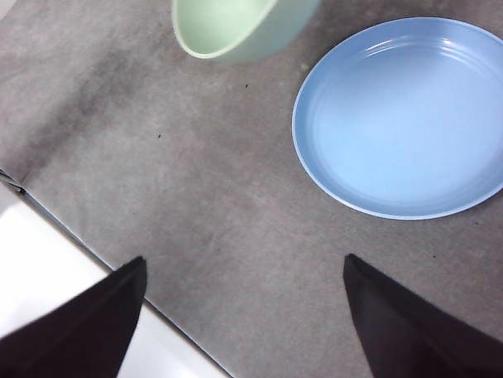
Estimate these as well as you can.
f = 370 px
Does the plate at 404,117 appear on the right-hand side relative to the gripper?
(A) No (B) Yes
B
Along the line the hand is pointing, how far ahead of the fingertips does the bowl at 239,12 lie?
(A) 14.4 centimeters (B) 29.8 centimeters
B
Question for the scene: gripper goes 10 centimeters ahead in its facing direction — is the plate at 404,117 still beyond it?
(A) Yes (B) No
A
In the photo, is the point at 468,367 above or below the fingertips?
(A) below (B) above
A
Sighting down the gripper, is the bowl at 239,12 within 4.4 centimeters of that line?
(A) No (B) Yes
A
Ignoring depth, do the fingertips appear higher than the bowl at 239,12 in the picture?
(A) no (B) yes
A
